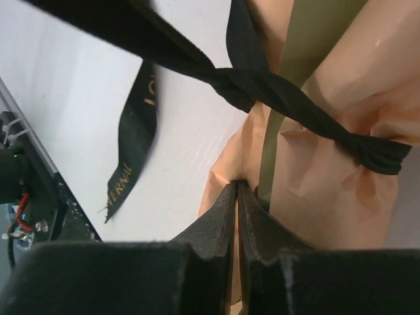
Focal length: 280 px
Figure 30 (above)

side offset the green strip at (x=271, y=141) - 1.4 cm right.
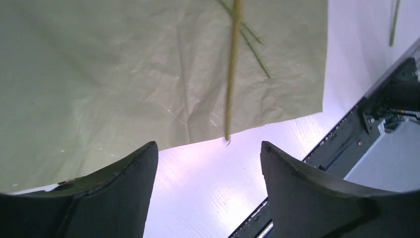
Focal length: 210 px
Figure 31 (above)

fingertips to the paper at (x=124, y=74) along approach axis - 11.3 cm.
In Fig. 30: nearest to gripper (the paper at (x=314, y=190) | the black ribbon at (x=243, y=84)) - The paper.
